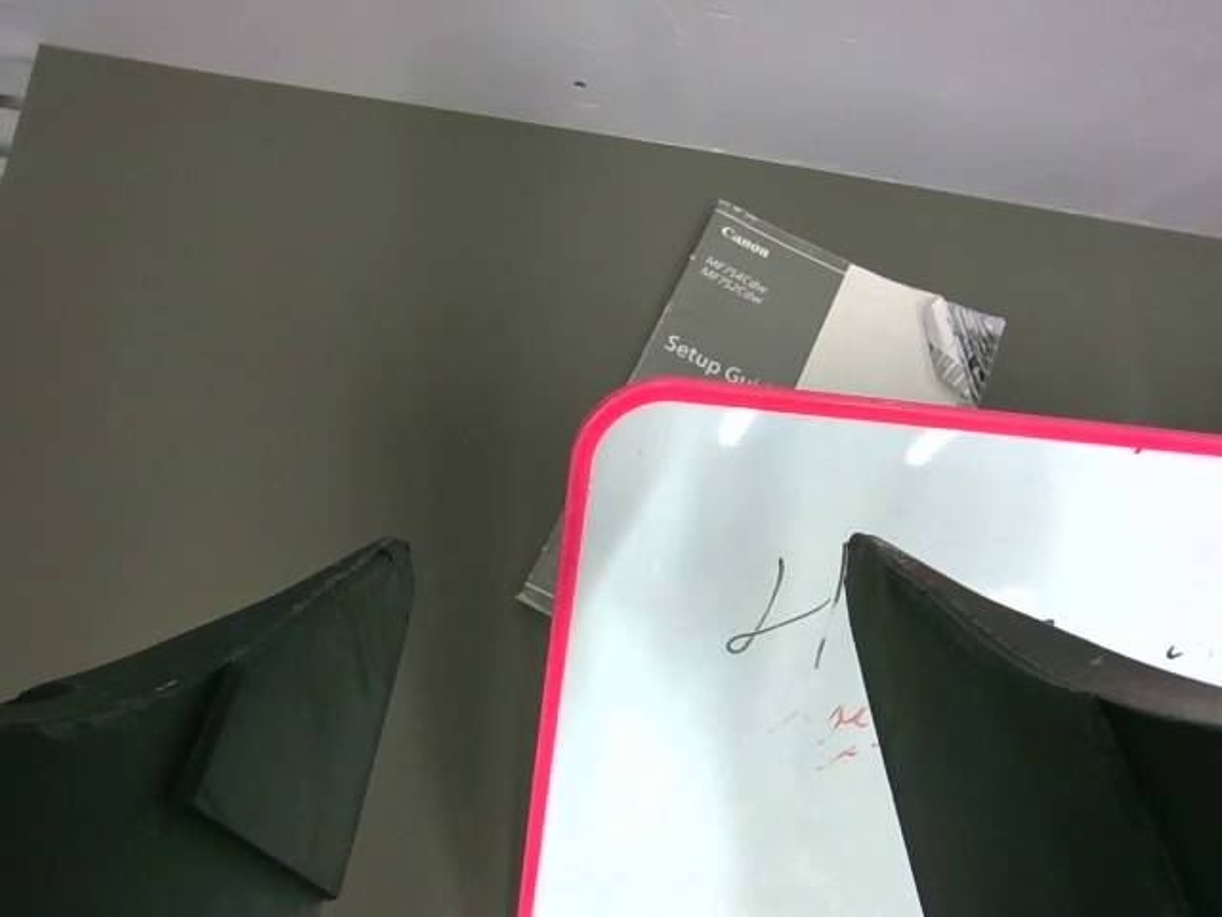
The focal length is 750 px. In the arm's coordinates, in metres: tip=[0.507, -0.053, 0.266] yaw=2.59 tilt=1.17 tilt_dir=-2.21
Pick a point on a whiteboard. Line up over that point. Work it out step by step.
Whiteboard: pixel (711, 778)
Where the gripper would land: (578, 597)
Error right in the image: about 0.053 m
Error up in the image: about -0.057 m
Image right, in the arm's axes = (cos(yaw), sin(yaw)) = (cos(2.59), sin(2.59)) = (-0.852, 0.524)
Image up, in the arm's axes = (-sin(yaw), cos(yaw)) = (-0.524, -0.852)
Move = error right * image right + error up * image up = 0.053 * (-0.852, 0.524) + (-0.057) * (-0.524, -0.852) = (-0.015, 0.076) m
Goal = tip + move = (0.507, -0.053) + (-0.015, 0.076) = (0.492, 0.023) m
Distance to move = sqrt((-0.015)^2 + 0.076^2) = 0.077 m
Lined up before moving (within 0.02 m)? 0.077 >= 0.02, so no
